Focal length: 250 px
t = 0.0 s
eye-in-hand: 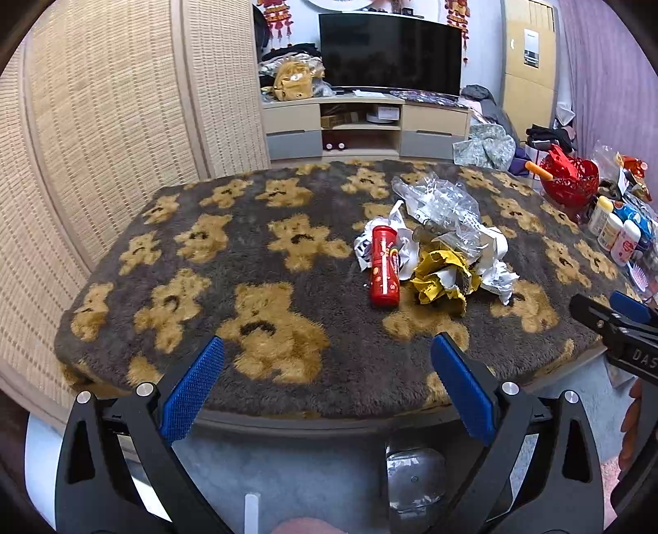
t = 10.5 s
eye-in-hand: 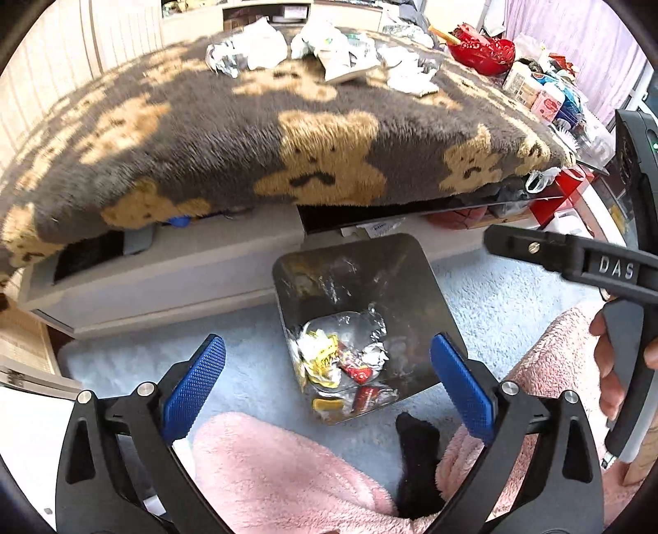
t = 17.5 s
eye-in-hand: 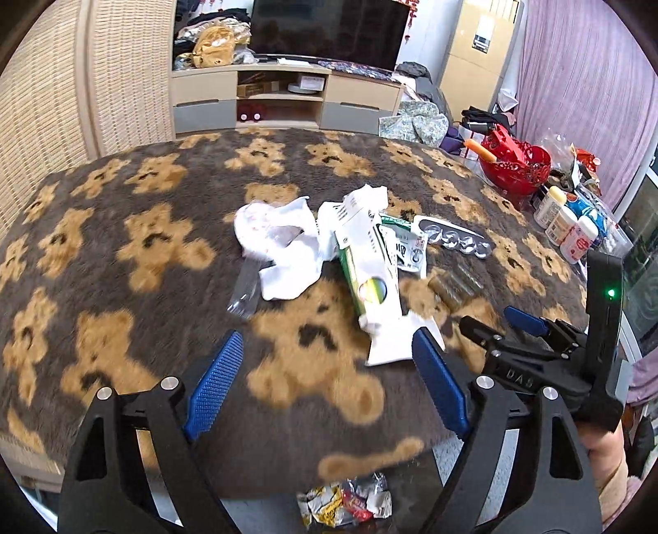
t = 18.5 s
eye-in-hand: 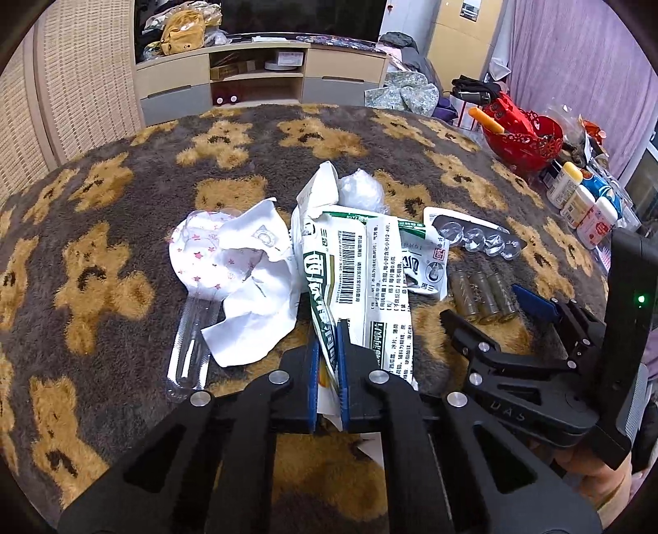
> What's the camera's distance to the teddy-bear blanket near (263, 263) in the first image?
approximately 33.2 centimetres
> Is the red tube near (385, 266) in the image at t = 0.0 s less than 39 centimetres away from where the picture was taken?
yes
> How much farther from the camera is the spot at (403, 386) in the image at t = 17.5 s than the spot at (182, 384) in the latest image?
5.7 centimetres
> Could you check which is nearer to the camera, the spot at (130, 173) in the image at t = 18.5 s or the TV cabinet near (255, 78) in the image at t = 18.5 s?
the spot at (130, 173) in the image at t = 18.5 s
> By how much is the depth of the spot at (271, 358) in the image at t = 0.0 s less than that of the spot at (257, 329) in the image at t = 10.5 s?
23.8 centimetres
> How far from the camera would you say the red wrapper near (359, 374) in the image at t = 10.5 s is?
approximately 41.8 centimetres
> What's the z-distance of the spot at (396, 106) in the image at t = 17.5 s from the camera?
approximately 135.3 centimetres
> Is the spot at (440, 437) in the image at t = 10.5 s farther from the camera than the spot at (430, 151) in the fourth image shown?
yes
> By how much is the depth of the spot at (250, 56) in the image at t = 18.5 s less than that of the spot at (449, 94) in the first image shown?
46.5 centimetres
